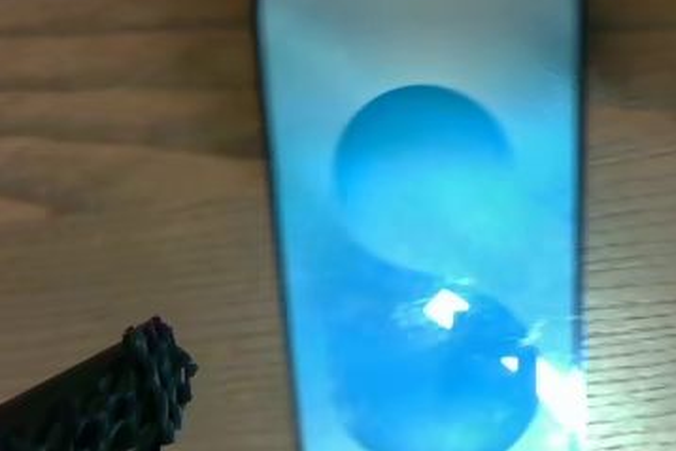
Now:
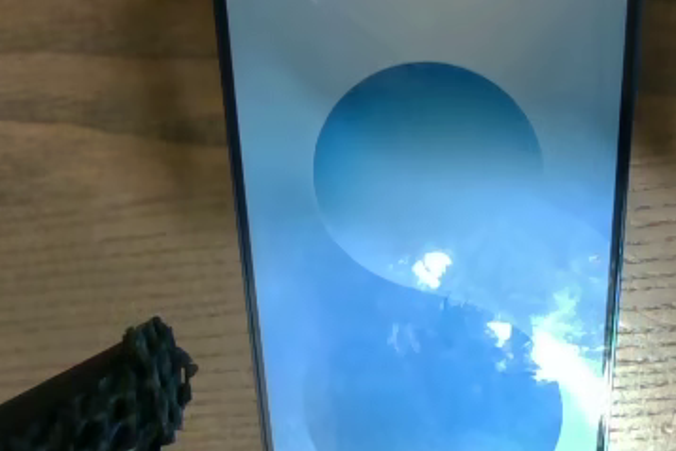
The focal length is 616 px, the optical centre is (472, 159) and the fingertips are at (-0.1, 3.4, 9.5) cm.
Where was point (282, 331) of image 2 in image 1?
[309, 312]
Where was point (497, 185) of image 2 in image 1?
[479, 185]
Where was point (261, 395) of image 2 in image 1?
[291, 371]
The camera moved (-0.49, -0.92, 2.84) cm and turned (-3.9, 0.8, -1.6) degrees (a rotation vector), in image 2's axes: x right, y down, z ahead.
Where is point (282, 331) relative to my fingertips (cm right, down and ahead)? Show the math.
Match in image 1: (309, 312)
Lens distortion: small
With the camera's turn undone = (309, 312) rotated by (3.9, -0.8, 1.6) degrees = (299, 264)
Parallax in y = 264 - 331 = -67 px
Pixels from centre = 264 - 159 = 105 px
Depth = (focal length * move down - pixels from centre * move ahead) / parallax = (616 * (-0.92) - 105 * 2.84) / (-67) = (-566.72 - 298.2) / (-67) = -864.92 / (-67) = 12.9 cm
Right of the camera = (x - centre x) * depth / focal length = (282 - 472) * 12.9 / 616 = -4.0 cm
Down from the camera = (y - centre y) * depth / focal length = (331 - 159) * 12.9 / 616 = 3.6 cm
Offset = (right, down, depth) - fingertips = (-4.0, 3.6, 12.9) - (-0.1, 3.4, 9.5) = (-3.9, 0.2, 3.4) cm
Would the fingertips close on that exact spot? no
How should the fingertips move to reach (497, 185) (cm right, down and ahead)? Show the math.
Match in image 1: (479, 185)
Lens distortion: small
With the camera's turn undone = (479, 185) rotated by (3.9, -0.8, 1.6) degrees = (470, 143)
Parallax in y = 143 - 185 = -42 px
Pixels from centre = 143 - 159 = -16 px
Depth = (focal length * move down - pixels from centre * move ahead) / parallax = (616 * (-0.92) - (-16) * 2.84) / (-42) = (-566.72 - (-45.44)) / (-42) = -521.28 / (-42) = 12.4 cm
Right of the camera = (x - centre x) * depth / focal length = (497 - 472) * 12.4 / 616 = 0.5 cm
Down from the camera = (y - centre y) * depth / focal length = (185 - 159) * 12.4 / 616 = 0.5 cm
Offset = (right, down, depth) - fingertips = (0.5, 0.5, 12.4) - (-0.1, 3.4, 9.5) = (0.6, -2.9, 2.9) cm
Would the fingertips close on that exact spot? no
